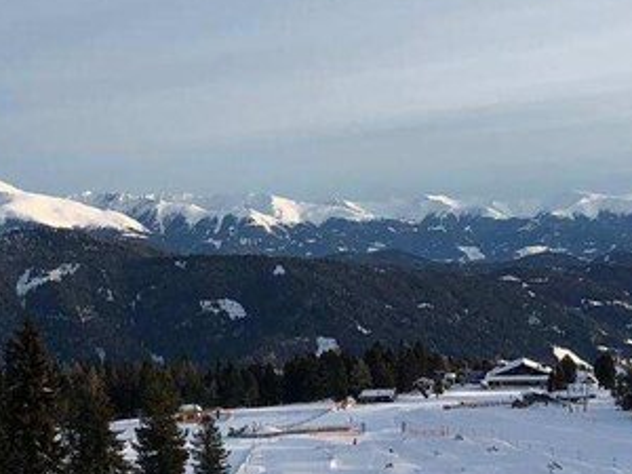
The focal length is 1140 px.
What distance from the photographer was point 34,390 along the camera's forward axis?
42696 millimetres

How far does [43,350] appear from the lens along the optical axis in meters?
45.5

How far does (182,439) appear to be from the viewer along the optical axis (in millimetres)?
57058

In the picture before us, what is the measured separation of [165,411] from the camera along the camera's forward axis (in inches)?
2207

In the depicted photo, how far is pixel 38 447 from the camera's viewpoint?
42.0 meters

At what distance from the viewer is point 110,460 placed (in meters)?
49.3

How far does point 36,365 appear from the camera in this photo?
43212mm
